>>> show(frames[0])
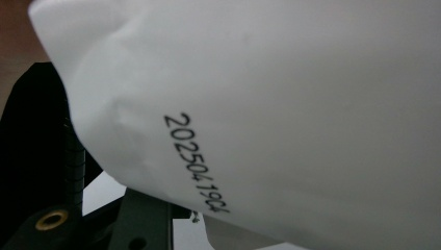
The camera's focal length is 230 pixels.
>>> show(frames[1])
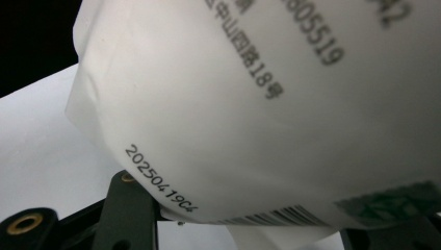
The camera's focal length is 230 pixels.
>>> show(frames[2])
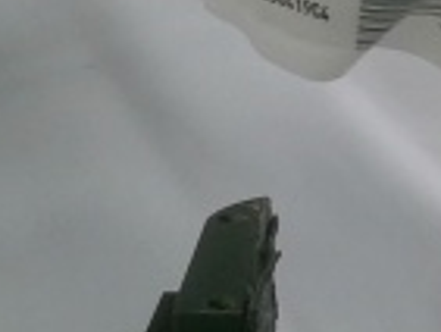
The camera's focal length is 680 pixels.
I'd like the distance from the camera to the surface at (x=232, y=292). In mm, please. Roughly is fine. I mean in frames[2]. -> Looks like 78 millimeters.
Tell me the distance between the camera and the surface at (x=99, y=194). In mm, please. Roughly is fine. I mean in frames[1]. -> I'd estimate 165 millimeters.
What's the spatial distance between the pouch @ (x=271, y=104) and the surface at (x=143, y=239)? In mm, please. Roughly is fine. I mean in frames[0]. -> Looks like 51 millimeters.
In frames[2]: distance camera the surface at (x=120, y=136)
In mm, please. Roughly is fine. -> The camera is 262 millimeters from the surface at (x=120, y=136).
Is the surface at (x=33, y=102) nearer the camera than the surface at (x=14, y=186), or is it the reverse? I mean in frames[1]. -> The surface at (x=14, y=186) is closer.
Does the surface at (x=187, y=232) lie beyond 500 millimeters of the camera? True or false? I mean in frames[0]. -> false
